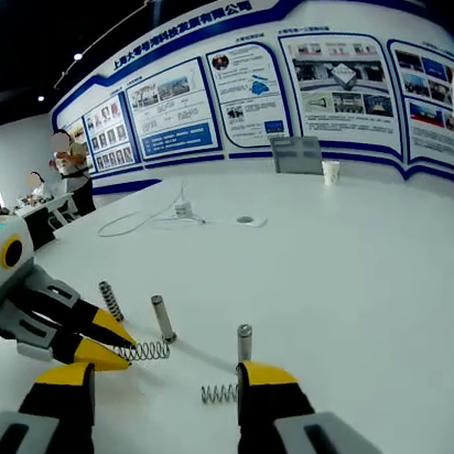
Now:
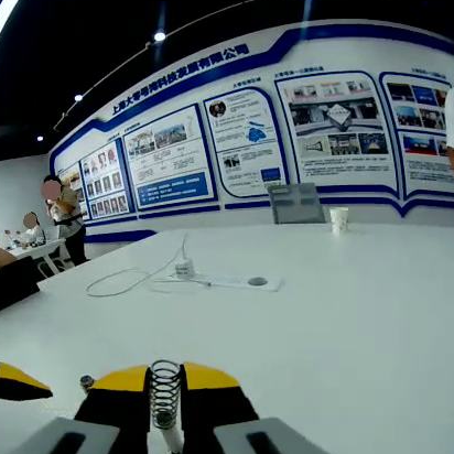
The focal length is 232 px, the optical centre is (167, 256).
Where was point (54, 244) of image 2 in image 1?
[62, 198]
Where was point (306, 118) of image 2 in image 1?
[310, 74]
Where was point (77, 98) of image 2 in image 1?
[76, 57]
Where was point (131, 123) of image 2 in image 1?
[133, 77]
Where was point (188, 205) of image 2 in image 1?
[193, 154]
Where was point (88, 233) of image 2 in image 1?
[95, 185]
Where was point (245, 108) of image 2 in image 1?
[248, 62]
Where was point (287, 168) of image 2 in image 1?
[290, 121]
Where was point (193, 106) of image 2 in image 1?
[195, 59]
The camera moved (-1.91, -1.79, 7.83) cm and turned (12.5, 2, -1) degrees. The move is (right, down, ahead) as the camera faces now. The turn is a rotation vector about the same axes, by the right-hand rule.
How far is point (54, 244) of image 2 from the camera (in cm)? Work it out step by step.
Match in image 1: (62, 198)
Lens distortion: too large to triangulate
Estimated depth ~ 210.3 cm
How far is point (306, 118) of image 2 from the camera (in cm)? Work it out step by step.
Match in image 1: (310, 74)
Lens distortion: too large to triangulate
Estimated depth ~ 144.0 cm
